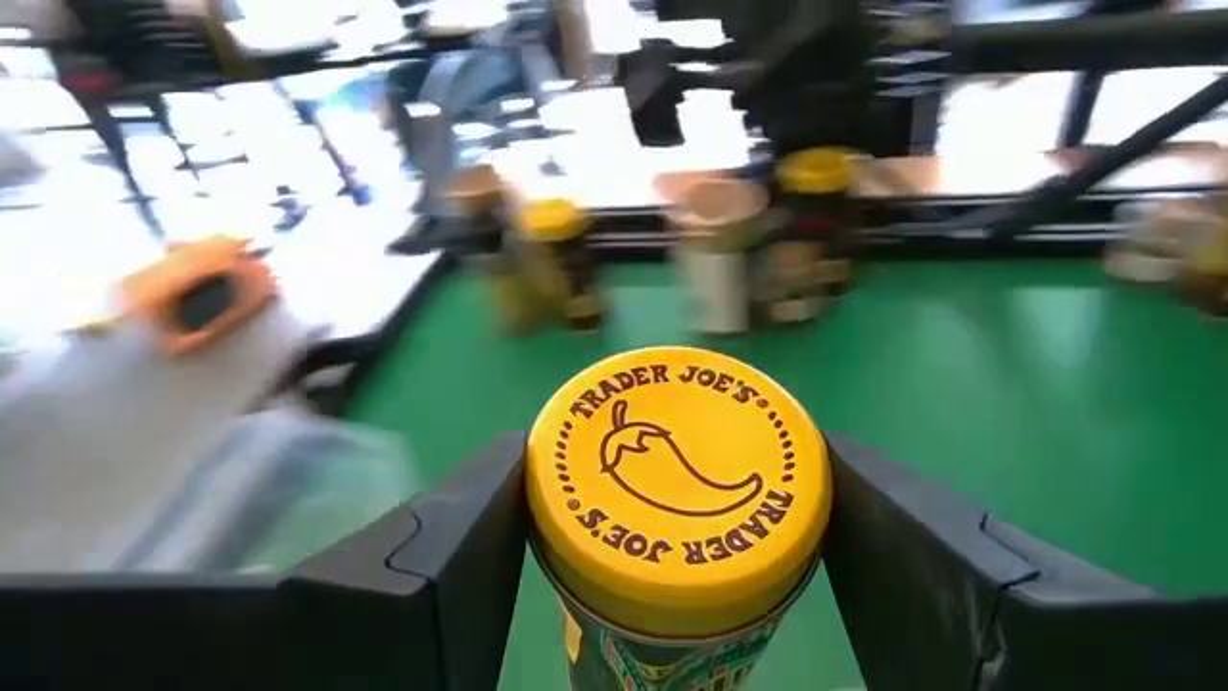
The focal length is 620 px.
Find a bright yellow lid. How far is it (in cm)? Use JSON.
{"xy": [551, 219], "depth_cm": 45.7}
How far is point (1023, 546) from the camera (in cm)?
6.6
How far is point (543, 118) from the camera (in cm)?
223.7
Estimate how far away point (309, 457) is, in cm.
37.8
